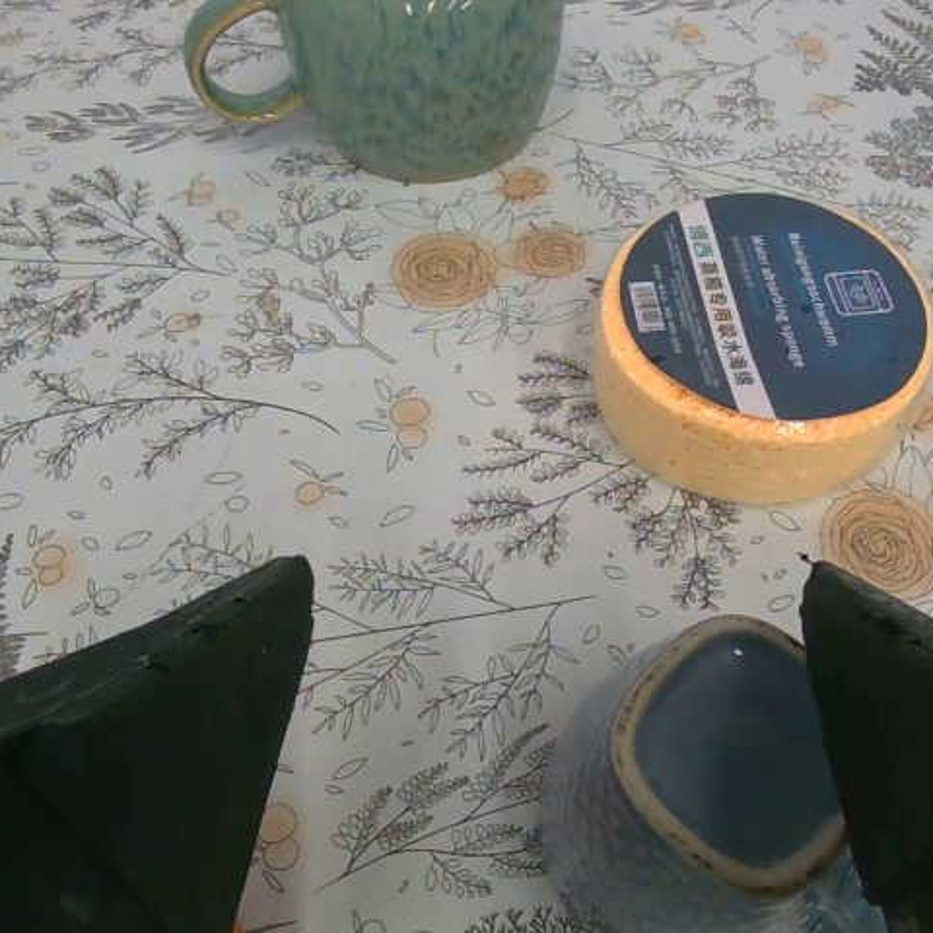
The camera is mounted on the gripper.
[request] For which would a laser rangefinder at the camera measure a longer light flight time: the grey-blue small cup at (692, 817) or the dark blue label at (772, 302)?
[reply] The dark blue label
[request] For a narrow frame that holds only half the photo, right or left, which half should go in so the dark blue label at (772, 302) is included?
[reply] Right
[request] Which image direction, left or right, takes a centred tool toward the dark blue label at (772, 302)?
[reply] Right
